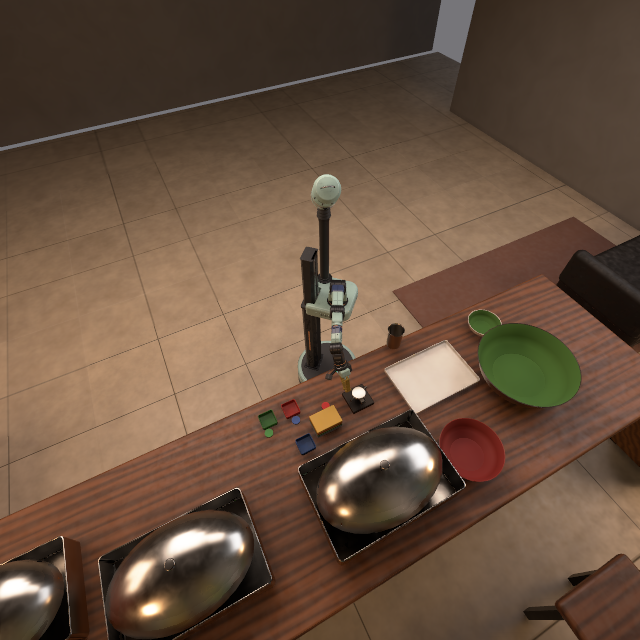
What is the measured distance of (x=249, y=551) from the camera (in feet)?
4.565

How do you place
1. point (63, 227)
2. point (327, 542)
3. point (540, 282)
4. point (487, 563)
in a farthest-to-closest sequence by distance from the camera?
point (63, 227) → point (540, 282) → point (487, 563) → point (327, 542)

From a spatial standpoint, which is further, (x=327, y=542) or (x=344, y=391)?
(x=344, y=391)

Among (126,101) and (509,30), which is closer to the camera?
(509,30)

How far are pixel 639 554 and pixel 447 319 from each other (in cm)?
168.9

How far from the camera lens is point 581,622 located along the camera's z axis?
5.248 ft

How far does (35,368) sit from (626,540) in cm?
411.4

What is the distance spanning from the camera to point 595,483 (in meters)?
2.400

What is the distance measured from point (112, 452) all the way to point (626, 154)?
5072 mm

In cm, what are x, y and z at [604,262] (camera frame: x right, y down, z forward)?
(226.6, -45.8, 308.3)

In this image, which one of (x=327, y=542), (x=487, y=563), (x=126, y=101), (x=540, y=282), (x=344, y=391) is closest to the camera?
(x=327, y=542)

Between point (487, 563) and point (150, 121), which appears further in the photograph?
point (150, 121)

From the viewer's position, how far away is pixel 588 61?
3.682m

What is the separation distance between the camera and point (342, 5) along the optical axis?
5714mm

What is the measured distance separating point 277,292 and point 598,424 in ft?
7.991

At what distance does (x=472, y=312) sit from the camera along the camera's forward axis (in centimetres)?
218.2

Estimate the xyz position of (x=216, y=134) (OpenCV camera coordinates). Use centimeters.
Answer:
(-138.2, -247.7, 516.8)

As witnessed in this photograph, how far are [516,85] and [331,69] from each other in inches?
122.99

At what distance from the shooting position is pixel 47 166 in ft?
15.605

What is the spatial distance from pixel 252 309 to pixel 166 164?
2651 mm

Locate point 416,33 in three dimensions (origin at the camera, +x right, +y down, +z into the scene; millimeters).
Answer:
(1628, -4834, 6531)

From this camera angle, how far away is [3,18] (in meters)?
4.267

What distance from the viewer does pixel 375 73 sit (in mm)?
6306
